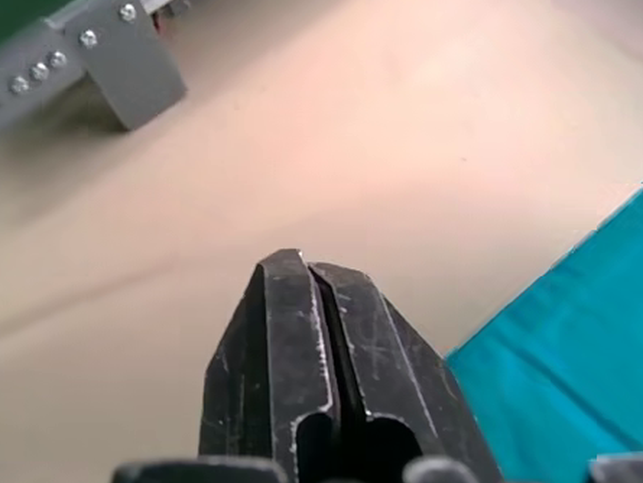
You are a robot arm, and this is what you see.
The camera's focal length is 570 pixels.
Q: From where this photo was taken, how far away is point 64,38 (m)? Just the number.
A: 0.244
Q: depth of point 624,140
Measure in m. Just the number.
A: 0.213
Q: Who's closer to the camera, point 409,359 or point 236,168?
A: point 409,359
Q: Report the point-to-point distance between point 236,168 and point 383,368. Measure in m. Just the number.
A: 0.195
